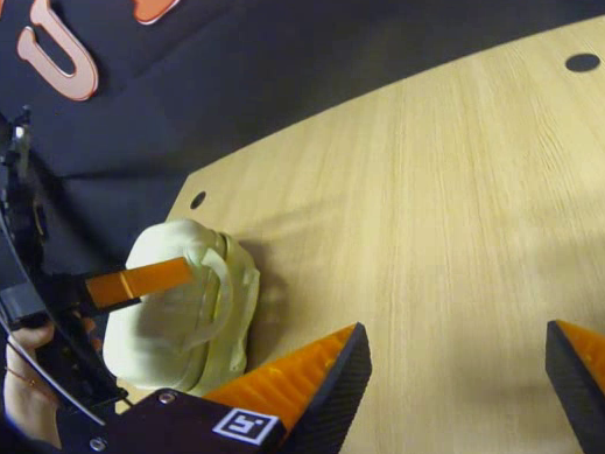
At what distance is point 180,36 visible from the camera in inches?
22.01

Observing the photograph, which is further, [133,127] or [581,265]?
[133,127]

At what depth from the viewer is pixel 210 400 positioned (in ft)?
0.334

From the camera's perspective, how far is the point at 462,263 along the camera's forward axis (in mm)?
360

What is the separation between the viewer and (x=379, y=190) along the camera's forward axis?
19.41 inches

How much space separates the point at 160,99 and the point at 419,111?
1.717 feet

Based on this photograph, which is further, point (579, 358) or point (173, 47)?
point (173, 47)

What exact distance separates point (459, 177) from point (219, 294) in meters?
0.330

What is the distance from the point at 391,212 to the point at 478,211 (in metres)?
0.115

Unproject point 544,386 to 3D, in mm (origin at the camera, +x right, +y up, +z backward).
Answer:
(182, -164, -241)

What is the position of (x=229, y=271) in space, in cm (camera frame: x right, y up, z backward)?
(-9.2, -6.1, -44.9)

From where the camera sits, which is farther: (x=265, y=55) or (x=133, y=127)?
(x=133, y=127)

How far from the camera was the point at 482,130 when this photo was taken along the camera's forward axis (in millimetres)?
434

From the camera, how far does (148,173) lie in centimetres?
89.6

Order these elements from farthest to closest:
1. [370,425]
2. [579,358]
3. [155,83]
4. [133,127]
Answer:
[133,127]
[155,83]
[370,425]
[579,358]

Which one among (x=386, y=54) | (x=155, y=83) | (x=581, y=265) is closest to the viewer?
(x=581, y=265)

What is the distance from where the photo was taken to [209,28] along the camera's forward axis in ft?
1.769

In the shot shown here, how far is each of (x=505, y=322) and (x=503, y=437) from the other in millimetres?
126

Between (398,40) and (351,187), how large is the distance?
10.99 inches

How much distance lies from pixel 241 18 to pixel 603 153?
1.860 feet

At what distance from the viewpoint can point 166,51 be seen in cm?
59.2

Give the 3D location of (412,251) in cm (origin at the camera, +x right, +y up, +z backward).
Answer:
(12.1, -3.2, -40.8)

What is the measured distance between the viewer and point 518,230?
335 millimetres
